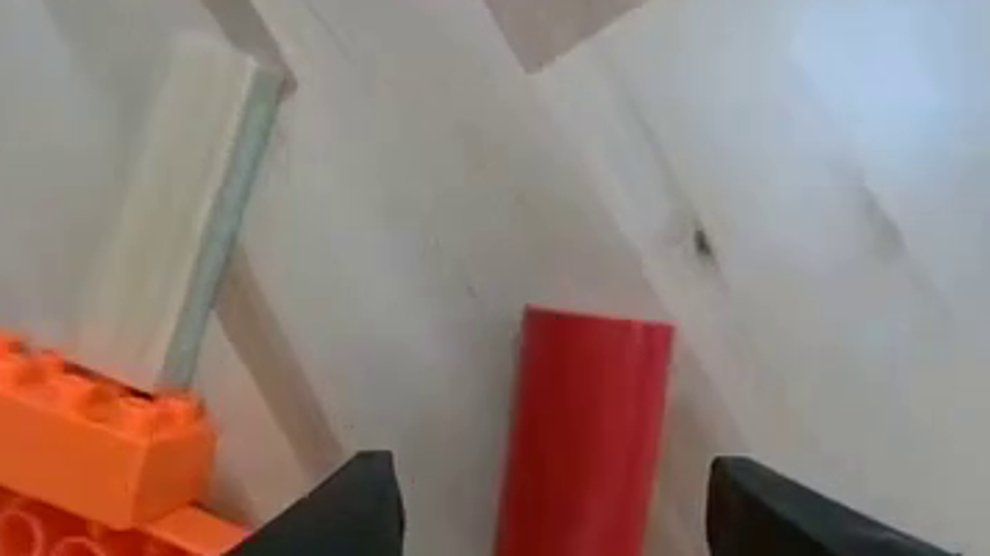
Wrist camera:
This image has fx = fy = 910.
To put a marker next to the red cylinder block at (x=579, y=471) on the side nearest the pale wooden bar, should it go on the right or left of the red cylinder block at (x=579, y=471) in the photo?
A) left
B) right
A
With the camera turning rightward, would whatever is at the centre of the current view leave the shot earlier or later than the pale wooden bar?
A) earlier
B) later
B
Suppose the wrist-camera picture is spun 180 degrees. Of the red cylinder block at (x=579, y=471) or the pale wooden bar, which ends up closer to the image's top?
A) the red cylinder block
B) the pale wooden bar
A
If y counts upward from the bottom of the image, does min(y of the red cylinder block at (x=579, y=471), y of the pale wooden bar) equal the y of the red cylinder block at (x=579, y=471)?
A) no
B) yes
B
